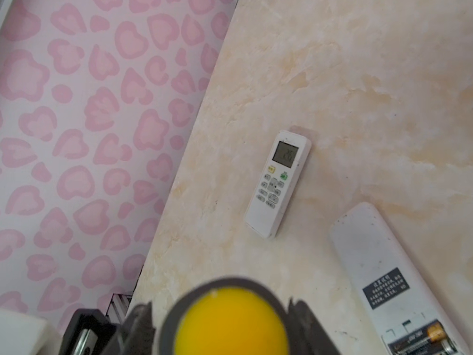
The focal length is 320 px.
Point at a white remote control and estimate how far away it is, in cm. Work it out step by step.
Pixel: (288, 153)
Endpoints: (256, 232), (296, 134)
Span in the image = sqrt((296 - 256)^2 + (232 - 134)^2) = 106 px
True span: about 13.0 cm
Distance from the camera = focal length * true span / span in the image = 320 * 13.0 / 106 = 39.2 cm
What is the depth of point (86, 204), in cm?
66.9
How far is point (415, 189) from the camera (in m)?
0.292
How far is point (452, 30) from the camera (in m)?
0.312
